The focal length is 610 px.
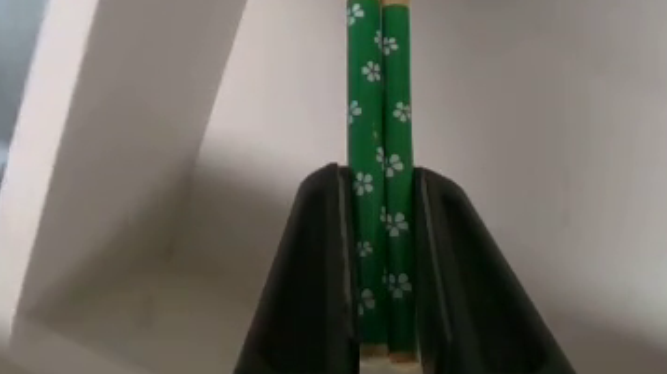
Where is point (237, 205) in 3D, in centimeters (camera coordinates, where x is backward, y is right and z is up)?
(-34.8, -5.5, -1.1)

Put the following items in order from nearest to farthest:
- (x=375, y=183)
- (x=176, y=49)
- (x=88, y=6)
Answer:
(x=375, y=183), (x=88, y=6), (x=176, y=49)

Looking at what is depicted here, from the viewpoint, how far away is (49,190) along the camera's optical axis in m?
0.221

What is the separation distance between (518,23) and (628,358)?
0.191 metres

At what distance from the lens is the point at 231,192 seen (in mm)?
348

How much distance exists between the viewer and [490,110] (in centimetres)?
33.1

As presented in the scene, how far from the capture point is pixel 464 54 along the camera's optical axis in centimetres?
32.9

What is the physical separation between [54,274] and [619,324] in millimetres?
285

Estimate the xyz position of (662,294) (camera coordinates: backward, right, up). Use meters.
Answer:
(-0.325, 0.177, -0.058)

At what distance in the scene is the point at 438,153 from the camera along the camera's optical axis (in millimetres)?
336

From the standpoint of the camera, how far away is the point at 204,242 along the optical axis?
0.354 metres

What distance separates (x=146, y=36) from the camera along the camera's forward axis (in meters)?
0.245

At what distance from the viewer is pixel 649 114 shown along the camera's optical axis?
0.318 metres

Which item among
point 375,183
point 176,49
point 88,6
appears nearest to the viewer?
point 375,183

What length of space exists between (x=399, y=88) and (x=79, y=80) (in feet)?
0.427

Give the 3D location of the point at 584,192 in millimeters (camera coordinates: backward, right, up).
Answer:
(-328, 135, -3)

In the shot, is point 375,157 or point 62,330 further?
point 62,330

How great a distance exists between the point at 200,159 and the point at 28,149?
0.136 meters

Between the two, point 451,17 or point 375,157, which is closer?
point 375,157

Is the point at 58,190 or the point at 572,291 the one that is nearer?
the point at 58,190

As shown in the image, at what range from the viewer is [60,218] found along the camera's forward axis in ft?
0.774

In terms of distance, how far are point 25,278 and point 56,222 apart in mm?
24

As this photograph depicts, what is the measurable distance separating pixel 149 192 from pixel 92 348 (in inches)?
3.48
